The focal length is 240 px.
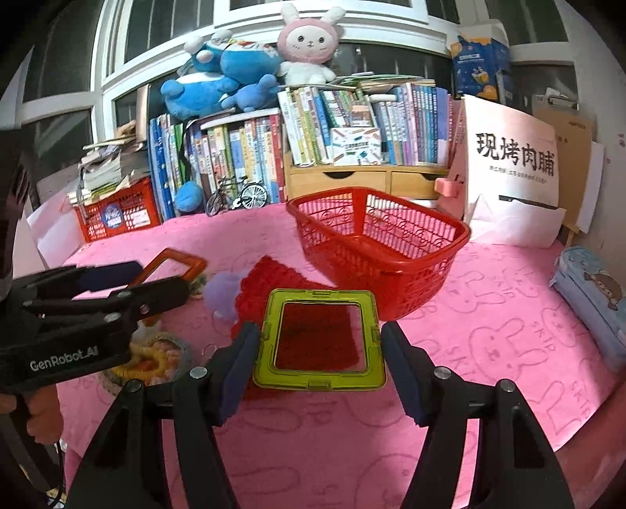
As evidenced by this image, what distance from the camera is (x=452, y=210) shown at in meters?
0.435

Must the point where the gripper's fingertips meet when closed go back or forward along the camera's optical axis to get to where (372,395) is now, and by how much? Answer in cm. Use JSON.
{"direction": "forward", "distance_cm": 4.0}

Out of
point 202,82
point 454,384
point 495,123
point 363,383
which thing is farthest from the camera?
point 202,82

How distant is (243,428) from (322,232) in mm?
196

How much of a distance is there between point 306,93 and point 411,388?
24.69 inches

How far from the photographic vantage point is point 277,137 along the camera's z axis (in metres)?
0.489

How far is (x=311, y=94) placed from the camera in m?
0.490

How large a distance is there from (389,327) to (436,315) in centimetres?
16.6

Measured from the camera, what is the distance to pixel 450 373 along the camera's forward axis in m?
0.070

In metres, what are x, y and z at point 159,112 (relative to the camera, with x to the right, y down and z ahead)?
(-0.423, -0.400, 0.438)

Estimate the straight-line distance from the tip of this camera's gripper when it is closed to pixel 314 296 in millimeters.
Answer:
21

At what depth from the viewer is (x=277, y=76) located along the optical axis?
50.5cm

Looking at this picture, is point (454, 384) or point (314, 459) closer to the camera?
point (454, 384)

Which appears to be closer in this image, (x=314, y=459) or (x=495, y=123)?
(x=314, y=459)

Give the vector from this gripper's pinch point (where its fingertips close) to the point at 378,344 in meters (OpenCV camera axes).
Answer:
(0.029, 0.005, -0.015)

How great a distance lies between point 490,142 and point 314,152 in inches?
16.49

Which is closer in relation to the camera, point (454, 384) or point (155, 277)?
point (454, 384)

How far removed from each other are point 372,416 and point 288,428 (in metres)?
0.064

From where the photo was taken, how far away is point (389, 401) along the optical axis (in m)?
0.163

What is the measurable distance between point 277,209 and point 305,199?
21.4 centimetres

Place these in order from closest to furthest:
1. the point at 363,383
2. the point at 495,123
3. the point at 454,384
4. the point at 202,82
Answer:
the point at 454,384 < the point at 363,383 < the point at 495,123 < the point at 202,82

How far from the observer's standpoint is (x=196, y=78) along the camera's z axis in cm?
39.9

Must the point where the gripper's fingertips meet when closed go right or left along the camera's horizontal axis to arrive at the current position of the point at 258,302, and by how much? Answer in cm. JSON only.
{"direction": "left", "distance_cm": 5.1}

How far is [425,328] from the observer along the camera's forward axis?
0.225 meters

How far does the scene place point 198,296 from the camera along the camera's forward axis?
27.4 cm

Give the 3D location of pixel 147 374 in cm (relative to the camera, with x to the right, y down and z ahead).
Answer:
(-15.0, 9.8, 15.2)

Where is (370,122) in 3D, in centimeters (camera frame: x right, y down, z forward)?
(12.5, -33.8, 49.7)
